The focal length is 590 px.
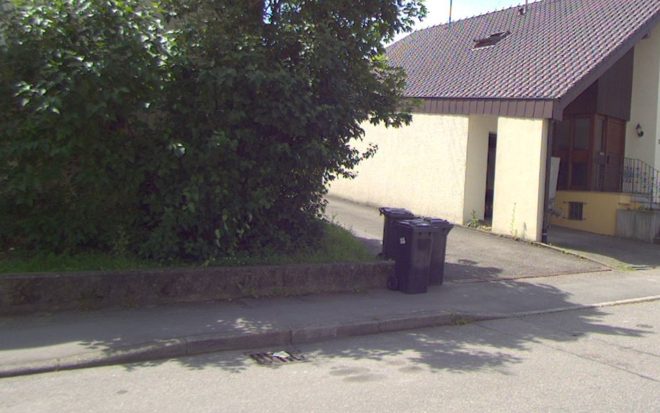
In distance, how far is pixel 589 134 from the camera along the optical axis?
15.6 meters

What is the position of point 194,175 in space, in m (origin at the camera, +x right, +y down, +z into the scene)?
(-1.64, -0.37, 7.37)

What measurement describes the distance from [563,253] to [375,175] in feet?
26.2

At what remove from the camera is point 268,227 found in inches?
322

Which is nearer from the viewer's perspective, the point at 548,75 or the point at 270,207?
the point at 270,207

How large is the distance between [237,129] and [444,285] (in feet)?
11.5

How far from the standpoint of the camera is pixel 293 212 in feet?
28.7

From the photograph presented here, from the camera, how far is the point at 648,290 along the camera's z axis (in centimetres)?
879

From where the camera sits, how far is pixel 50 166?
272 inches

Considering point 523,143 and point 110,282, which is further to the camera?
point 523,143

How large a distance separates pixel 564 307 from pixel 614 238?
715cm

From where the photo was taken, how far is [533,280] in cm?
878

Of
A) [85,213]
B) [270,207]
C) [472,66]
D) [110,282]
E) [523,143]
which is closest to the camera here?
[110,282]

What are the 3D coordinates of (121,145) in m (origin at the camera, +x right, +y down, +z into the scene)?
(-2.44, -0.69, 7.13)

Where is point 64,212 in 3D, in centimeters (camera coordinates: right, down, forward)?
(-312, 7, 725)

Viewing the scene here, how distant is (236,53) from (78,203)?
253 centimetres

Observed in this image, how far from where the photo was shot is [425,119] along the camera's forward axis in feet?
52.5

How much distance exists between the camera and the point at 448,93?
15.1m

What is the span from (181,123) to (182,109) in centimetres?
51

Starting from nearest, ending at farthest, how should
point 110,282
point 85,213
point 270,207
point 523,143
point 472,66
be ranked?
point 110,282 < point 85,213 < point 270,207 < point 523,143 < point 472,66

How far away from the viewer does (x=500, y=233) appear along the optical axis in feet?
43.4

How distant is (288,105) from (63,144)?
250 cm

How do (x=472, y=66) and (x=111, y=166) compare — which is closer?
(x=111, y=166)
